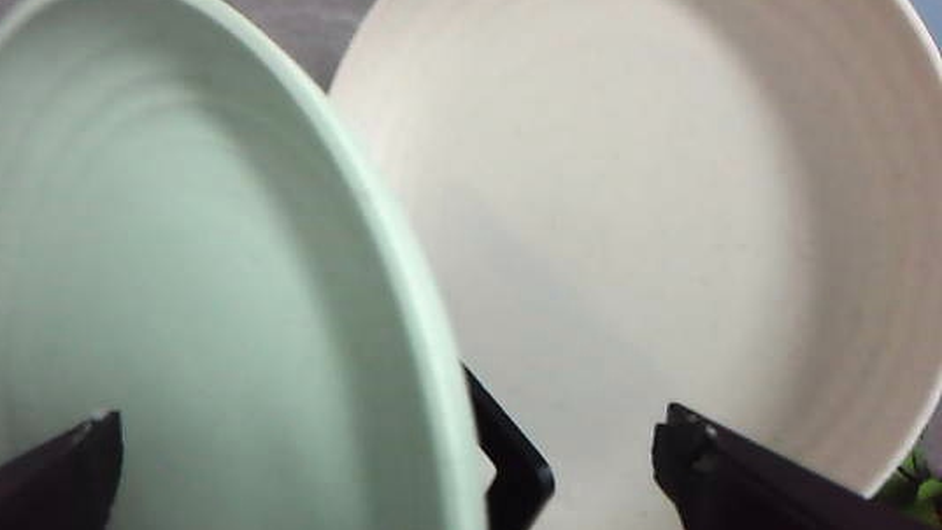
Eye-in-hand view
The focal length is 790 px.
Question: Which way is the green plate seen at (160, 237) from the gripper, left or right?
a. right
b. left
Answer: b

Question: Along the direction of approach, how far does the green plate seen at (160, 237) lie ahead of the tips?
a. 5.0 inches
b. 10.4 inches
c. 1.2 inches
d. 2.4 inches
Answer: d

